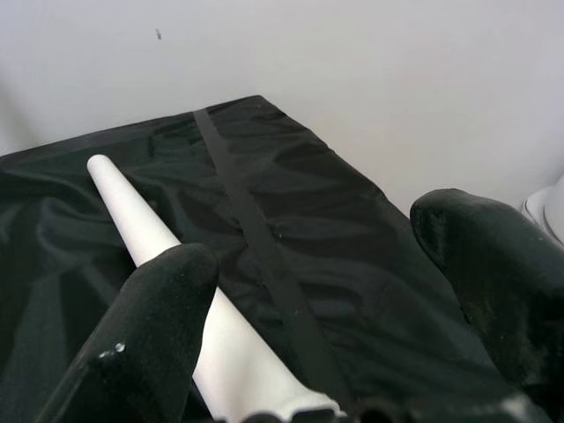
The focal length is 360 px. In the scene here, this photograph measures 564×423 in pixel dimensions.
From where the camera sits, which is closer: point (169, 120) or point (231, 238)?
point (231, 238)

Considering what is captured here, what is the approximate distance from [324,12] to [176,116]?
21.6 centimetres

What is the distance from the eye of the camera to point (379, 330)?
163mm

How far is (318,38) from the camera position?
1.423 feet

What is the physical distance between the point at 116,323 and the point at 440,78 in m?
0.547

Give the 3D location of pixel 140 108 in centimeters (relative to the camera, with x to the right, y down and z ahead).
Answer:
(-16.7, -11.5, 41.6)

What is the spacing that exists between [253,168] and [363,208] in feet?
0.329

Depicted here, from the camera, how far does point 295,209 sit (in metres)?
0.234

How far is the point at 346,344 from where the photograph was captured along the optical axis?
6.23 inches

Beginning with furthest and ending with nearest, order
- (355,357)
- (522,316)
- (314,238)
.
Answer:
1. (314,238)
2. (355,357)
3. (522,316)

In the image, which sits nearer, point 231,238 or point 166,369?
point 166,369

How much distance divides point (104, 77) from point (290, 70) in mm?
216

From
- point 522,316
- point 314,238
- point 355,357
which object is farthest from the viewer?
point 314,238

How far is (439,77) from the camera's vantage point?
0.502 m

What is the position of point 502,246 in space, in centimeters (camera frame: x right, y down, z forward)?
(4.2, 0.7, 6.7)

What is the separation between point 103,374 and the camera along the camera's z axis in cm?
5.7

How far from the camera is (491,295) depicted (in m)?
0.068

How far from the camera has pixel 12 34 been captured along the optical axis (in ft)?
1.184

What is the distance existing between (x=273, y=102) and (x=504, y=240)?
41.5cm

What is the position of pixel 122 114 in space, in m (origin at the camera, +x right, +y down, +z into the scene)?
(-0.187, -0.108, 0.412)

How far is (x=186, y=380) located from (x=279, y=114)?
38.0 centimetres

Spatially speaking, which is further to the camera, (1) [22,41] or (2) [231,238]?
(1) [22,41]

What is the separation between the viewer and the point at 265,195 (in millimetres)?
248
